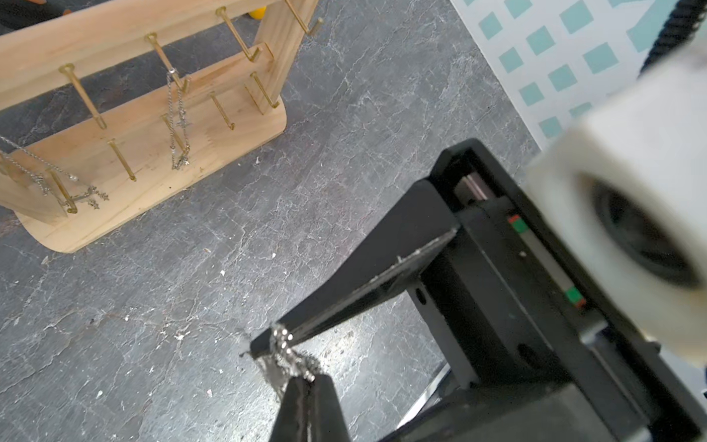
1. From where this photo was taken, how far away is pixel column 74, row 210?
199 mm
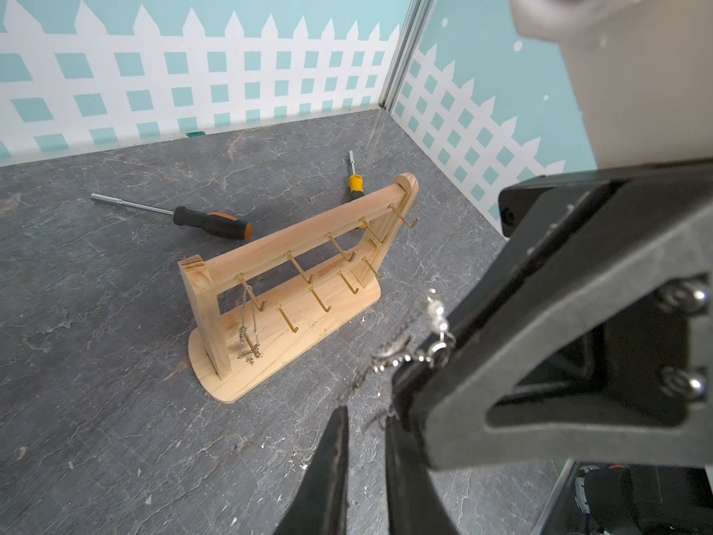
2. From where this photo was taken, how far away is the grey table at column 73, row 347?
315 mm
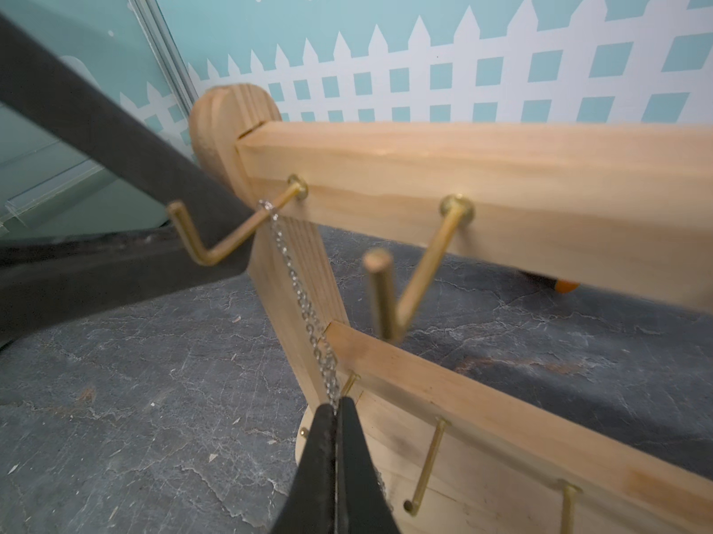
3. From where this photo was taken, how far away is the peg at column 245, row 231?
75 mm
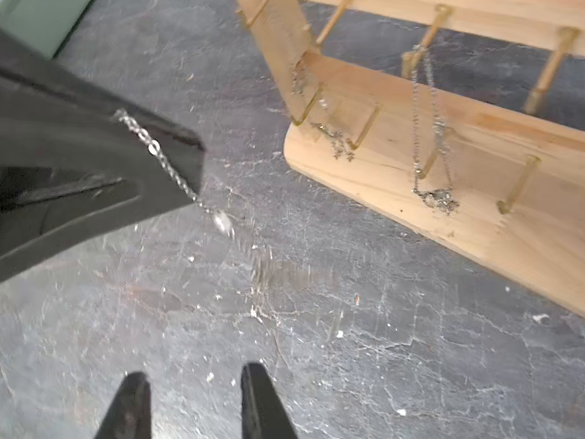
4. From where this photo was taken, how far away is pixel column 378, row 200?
348 mm
